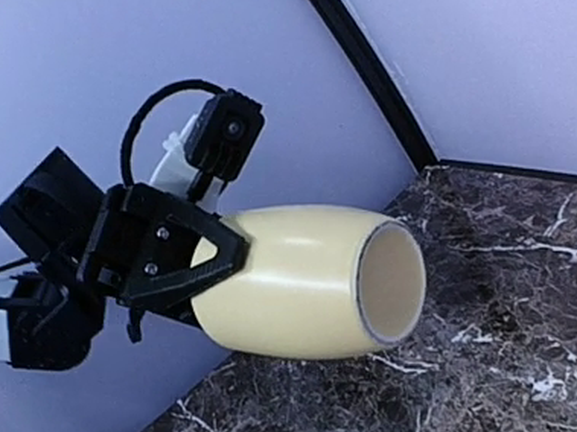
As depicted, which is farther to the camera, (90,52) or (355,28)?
(355,28)

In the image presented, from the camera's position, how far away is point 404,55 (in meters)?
0.715

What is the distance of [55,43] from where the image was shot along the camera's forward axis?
1.925 ft

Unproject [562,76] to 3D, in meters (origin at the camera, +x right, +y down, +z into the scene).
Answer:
(0.305, -0.151, 0.511)

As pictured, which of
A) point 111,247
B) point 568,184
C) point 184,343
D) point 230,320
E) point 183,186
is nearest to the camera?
point 230,320

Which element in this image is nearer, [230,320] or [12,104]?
[230,320]

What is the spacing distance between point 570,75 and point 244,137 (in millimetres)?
392

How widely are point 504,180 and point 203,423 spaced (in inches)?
19.29

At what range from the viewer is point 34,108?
587mm

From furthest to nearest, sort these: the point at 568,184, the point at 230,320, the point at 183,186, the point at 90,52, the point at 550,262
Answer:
the point at 90,52, the point at 568,184, the point at 550,262, the point at 183,186, the point at 230,320

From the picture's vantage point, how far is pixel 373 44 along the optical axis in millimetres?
749

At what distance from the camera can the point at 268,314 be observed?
0.233m

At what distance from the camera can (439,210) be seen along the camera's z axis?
0.684 metres

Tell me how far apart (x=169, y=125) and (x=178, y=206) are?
419 mm

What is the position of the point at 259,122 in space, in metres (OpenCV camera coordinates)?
(-0.018, -0.059, 0.326)

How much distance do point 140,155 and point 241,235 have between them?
455 millimetres

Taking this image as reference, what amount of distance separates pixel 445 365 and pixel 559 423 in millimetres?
138

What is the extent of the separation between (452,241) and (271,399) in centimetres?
28.4

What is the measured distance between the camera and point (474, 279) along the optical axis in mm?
542

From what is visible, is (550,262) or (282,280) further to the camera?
(550,262)

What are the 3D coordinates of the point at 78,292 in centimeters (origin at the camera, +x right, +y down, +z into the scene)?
(-15.2, 5.6, 35.4)

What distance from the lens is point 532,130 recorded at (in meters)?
0.604

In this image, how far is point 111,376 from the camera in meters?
0.676
